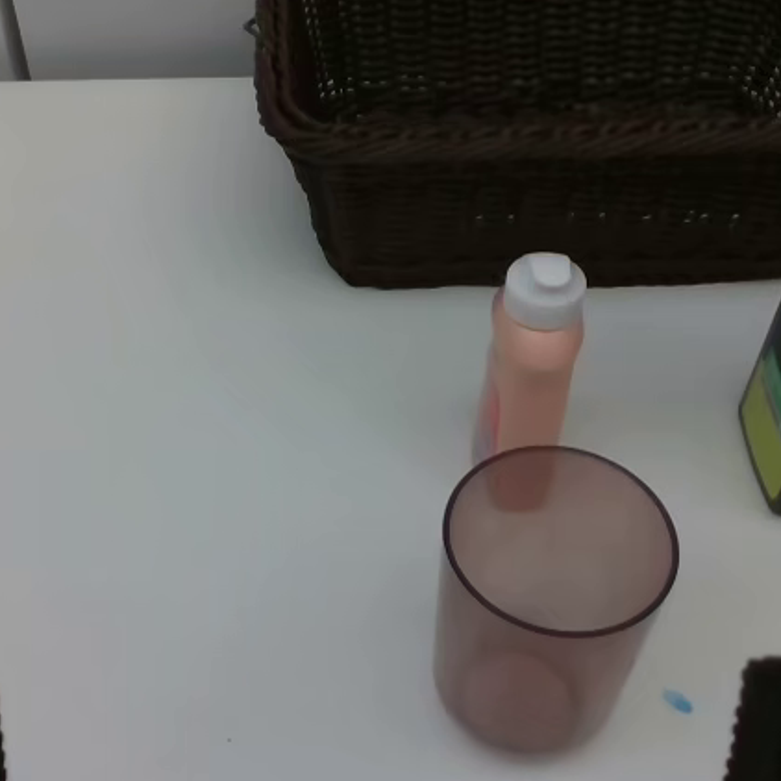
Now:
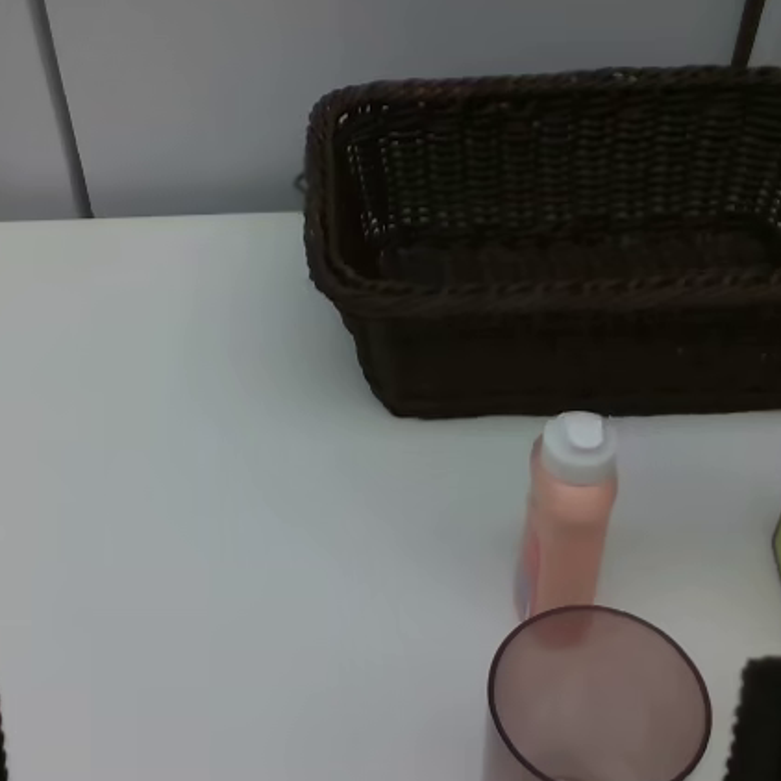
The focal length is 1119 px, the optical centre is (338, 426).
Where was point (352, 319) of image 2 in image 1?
[304, 169]
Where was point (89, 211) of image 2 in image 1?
[27, 74]
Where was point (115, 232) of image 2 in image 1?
[54, 92]
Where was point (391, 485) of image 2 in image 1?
[345, 352]
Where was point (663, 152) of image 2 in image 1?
[636, 13]
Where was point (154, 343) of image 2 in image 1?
[95, 206]
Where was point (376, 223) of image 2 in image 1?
[333, 84]
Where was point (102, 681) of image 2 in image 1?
[37, 546]
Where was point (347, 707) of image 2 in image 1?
[296, 572]
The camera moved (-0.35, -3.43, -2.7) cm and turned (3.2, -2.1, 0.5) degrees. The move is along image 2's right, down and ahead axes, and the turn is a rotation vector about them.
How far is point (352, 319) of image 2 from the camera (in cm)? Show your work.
Match in image 1: (304, 169)
Lens distortion: small
With the camera's turn undone = (304, 169) rotated by (-3.2, 2.1, -0.5) degrees = (343, 234)
Shift in y = 234 - 319 = -85 px
Pixels from centre = 234 - 426 = -192 px
Depth = (focal length * move down - pixels from centre * move ahead) / shift = (1119 * (-3.43) - (-192) * (-2.7)) / (-85) = (-3838.17 - 518.4) / (-85) = -4356.57 / (-85) = 51.3 cm
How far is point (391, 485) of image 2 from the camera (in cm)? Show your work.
Match in image 1: (345, 352)
Lens distortion: small
With the camera's turn undone = (345, 352) rotated by (-3.2, 2.1, -0.5) degrees = (386, 414)
Shift in y = 414 - 485 = -71 px
Pixels from centre = 414 - 426 = -12 px
Depth = (focal length * move down - pixels from centre * move ahead) / shift = (1119 * (-3.43) - (-12) * (-2.7)) / (-71) = (-3838.17 - 32.4) / (-71) = -3870.57 / (-71) = 54.5 cm
